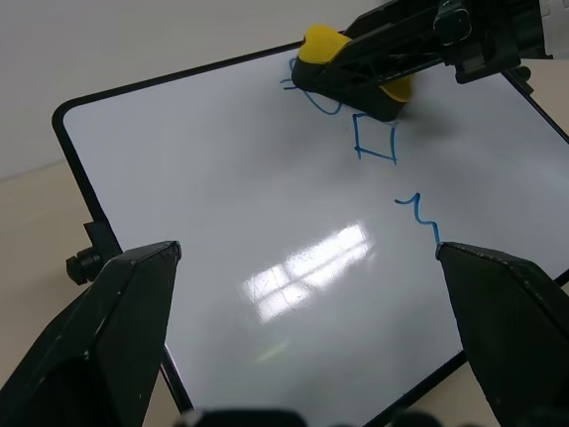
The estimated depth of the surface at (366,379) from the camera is 16.0 cm.
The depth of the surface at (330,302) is 17.3 cm.
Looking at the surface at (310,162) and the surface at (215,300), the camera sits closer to the surface at (215,300).
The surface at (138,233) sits 17.1 cm from the camera.
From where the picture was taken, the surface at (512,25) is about 17.1 cm away.
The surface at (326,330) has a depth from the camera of 16.7 cm.
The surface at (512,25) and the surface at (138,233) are 18.6 cm apart.
